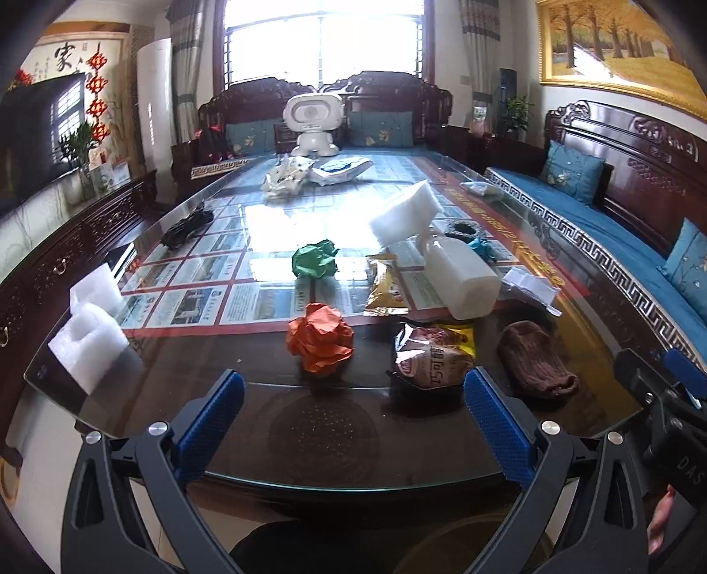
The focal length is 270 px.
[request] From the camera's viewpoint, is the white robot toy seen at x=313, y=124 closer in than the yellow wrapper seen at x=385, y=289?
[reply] No
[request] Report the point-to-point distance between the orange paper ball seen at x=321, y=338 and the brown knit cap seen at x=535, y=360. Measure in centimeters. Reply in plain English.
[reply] ~19.2cm
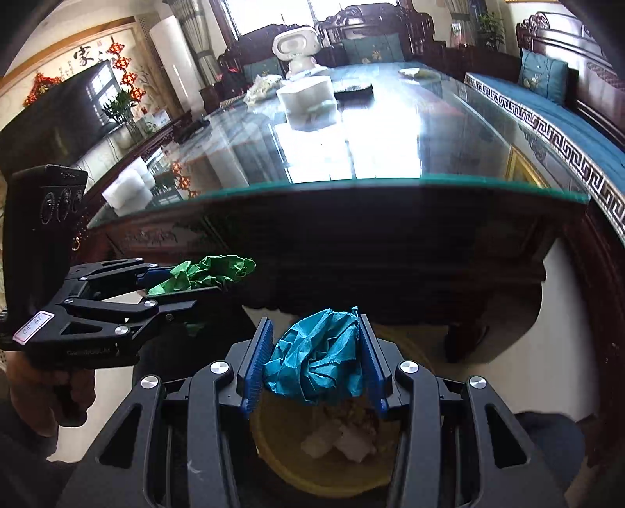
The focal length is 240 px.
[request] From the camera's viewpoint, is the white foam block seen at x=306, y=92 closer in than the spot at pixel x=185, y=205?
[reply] No
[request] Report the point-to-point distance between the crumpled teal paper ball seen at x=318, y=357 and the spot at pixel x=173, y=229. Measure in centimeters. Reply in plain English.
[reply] ~36.7cm
